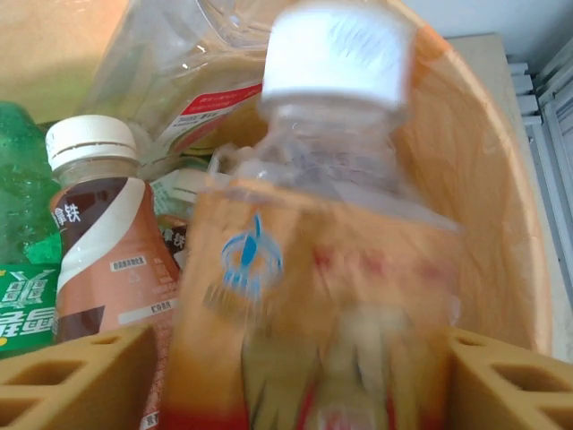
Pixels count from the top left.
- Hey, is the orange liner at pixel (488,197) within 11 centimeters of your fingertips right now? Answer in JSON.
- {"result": true}
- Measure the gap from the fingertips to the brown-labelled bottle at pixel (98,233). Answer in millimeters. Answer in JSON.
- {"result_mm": 76}
